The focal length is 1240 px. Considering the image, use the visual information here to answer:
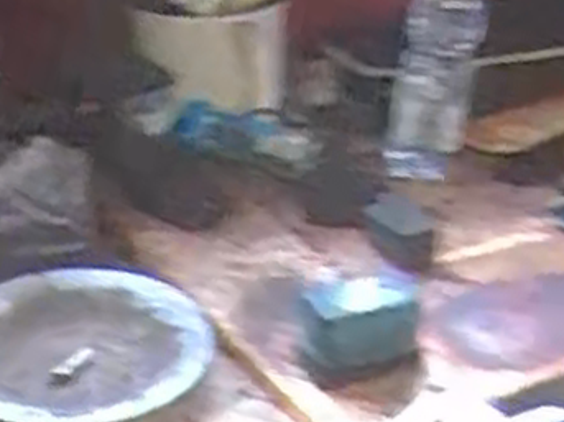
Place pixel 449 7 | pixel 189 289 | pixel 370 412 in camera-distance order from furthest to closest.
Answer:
1. pixel 449 7
2. pixel 189 289
3. pixel 370 412

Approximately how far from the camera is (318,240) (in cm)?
105.2

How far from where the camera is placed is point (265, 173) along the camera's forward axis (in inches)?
45.64

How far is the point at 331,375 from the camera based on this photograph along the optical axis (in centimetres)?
89.1

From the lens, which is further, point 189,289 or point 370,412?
point 189,289

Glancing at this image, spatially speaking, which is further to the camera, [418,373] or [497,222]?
[497,222]

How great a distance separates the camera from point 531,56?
133.5 centimetres

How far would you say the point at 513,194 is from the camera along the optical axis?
1151 mm

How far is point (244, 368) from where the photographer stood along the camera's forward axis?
2.964 ft

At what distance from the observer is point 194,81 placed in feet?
3.93

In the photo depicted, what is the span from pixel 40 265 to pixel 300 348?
0.23 metres

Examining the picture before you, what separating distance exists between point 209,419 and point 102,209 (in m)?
0.25

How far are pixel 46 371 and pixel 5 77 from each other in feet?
1.06

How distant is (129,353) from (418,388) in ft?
0.69

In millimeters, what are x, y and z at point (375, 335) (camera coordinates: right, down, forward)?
(66, 88, 879)

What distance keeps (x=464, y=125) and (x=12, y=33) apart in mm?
436

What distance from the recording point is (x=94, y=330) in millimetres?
926

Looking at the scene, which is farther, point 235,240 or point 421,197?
point 421,197

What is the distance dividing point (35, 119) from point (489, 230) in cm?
42.7

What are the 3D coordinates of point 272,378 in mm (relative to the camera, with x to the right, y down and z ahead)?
(-7, 120, 887)

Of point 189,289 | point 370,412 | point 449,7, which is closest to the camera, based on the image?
point 370,412

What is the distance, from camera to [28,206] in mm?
979

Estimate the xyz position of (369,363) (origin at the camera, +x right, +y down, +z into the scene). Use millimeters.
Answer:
(62, 109, 884)
